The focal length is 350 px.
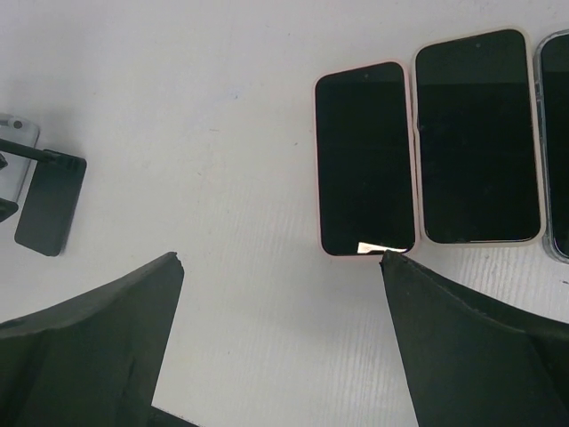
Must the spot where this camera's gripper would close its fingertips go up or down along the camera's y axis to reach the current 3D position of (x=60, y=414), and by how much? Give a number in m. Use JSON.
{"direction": "down", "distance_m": 0.024}

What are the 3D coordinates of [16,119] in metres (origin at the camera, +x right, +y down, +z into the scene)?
(-0.320, -0.117, 0.408)

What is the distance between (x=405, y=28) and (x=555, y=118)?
0.413 ft

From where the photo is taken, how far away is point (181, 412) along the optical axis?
1.026 ft

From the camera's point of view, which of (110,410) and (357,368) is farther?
(357,368)

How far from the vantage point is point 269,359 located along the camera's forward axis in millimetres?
286

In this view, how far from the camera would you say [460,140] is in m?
0.24

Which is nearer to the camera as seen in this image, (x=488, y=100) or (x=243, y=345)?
(x=488, y=100)

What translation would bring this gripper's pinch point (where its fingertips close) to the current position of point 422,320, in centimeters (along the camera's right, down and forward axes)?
(4.3, 1.4, -4.4)

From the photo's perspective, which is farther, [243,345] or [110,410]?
[243,345]

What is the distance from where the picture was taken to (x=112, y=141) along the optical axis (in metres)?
0.37

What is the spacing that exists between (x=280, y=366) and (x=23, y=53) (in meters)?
0.50

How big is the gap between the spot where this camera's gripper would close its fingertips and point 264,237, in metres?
0.15

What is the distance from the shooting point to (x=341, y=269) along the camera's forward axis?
0.27 m

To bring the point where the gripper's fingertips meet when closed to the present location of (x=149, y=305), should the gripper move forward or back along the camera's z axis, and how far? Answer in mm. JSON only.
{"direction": "back", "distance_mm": 35}

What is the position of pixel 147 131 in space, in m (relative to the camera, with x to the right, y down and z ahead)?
(-0.143, -0.090, 0.356)

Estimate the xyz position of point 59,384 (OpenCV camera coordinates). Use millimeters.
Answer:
(-46, 34, 70)

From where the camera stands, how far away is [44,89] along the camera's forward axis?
42.4cm

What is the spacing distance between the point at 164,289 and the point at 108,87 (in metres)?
0.34

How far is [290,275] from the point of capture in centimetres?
28.6

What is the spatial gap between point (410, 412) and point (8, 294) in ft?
1.50

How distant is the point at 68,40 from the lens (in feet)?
1.36

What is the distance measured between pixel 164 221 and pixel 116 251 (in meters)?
0.07

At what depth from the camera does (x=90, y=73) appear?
39.6 cm

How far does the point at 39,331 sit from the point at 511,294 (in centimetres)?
25.7

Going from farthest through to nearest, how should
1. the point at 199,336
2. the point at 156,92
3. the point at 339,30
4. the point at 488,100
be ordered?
the point at 156,92
the point at 199,336
the point at 339,30
the point at 488,100

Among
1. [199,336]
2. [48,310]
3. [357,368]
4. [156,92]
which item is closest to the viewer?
[48,310]
